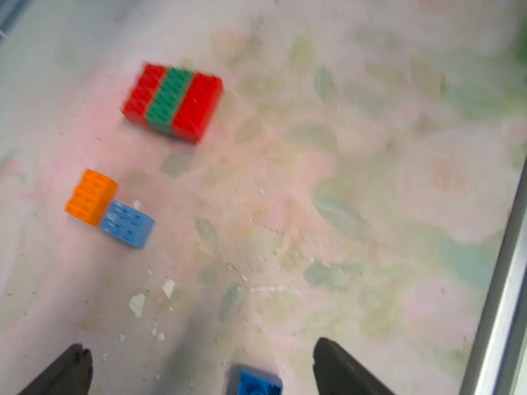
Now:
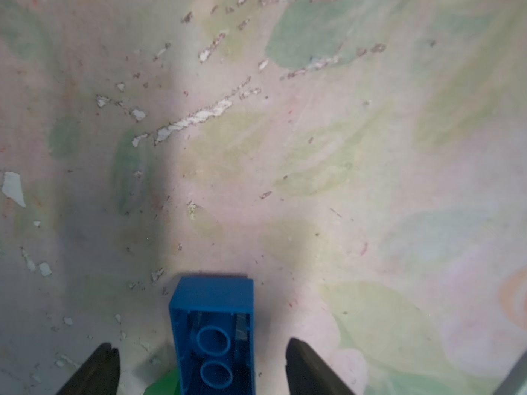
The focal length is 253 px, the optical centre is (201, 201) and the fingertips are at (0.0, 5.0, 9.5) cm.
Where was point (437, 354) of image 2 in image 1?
out of view
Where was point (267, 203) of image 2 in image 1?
[294, 339]
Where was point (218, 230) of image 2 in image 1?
[267, 346]
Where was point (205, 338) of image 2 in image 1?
out of view
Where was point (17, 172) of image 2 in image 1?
[175, 281]
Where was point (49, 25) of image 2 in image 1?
[219, 234]
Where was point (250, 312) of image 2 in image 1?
[280, 390]
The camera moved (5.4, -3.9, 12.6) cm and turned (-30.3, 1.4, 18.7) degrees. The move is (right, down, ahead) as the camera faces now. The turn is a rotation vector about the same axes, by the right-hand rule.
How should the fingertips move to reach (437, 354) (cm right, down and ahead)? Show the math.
In image 1: out of view, so can't triangulate
Depth by eye ~ 10.0 cm
Right of the camera ~ 9.4 cm
Down from the camera ~ 5.6 cm
Offset = (right, down, depth) - fingertips = (9.4, 5.6, 10.0) - (0.0, 5.0, 9.5) = (9.4, 0.6, 0.5) cm
Between the fingers? no
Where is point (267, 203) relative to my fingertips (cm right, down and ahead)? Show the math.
In image 1: (294, 339)
Lens distortion: small, but non-square pixels can throw off triangulation
Depth by eye ~ 9.6 cm
Right of the camera = (x - centre x) * depth / focal length = (267 - 201) * 9.6 / 253 = 2.5 cm
Down from the camera = (y - centre y) * depth / focal length = (203 - 201) * 9.6 / 253 = 0.1 cm
Offset = (right, down, depth) - fingertips = (2.5, 0.1, 9.6) - (0.0, 5.0, 9.5) = (2.5, -4.9, 0.1) cm
Between the fingers? no
